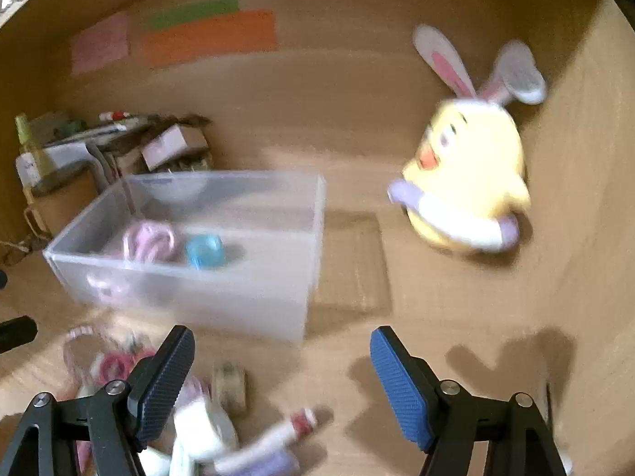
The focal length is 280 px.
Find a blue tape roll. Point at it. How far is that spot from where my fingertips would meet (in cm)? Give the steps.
Where the fingertips would meet: pixel (282, 337), depth: about 12.9 cm
Blue tape roll: pixel (204, 250), depth: about 28.6 cm
Ahead = object depth - fingertip depth = 28.6 - 12.9 = 15.7 cm
Right of the fingertips: about -8.0 cm
Down from the fingertips: about -4.6 cm
Distance = sqrt(ahead^2 + right^2 + down^2) = sqrt(15.7^2 + (-8.0)^2 + (-4.6)^2) = 18.2 cm
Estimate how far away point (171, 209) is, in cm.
34.3
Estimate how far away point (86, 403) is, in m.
0.062
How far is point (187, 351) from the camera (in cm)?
10.2
